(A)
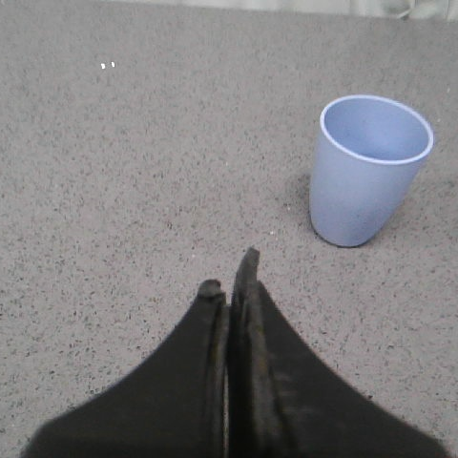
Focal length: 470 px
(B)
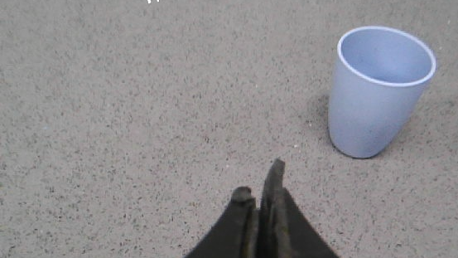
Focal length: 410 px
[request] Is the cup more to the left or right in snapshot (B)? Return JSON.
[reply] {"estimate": "right"}
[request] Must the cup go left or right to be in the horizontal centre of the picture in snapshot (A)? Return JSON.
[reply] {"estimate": "left"}
